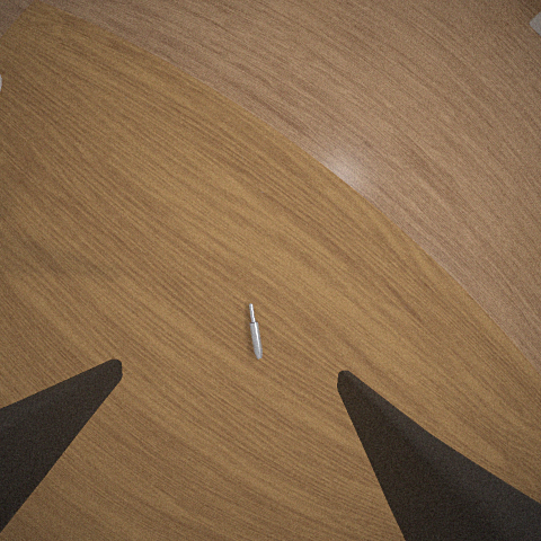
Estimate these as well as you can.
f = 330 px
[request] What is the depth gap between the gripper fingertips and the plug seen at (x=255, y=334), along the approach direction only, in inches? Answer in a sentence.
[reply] The gripper's remaining advance to be level with the plug seen at (x=255, y=334) is 6.6in.
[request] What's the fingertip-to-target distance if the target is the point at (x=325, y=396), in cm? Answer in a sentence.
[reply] The Euclidean distance from the gripper fingertips to the point at (x=325, y=396) is 21.4cm.
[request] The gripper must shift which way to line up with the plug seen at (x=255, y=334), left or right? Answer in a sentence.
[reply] The plug seen at (x=255, y=334) lies to the gripper's right.
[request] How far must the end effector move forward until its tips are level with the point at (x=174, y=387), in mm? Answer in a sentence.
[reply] Along the tool axis, the point at (x=174, y=387) sits beyond the tool tip by 175mm.
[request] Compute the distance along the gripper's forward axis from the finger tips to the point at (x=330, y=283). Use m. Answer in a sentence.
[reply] The remaining forward travel before the fingers are even with the point at (x=330, y=283) is 0.178m.
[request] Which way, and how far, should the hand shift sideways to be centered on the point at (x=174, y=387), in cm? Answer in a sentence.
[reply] The TCP must translate sideways to align with the point at (x=174, y=387), by 7.1cm left.
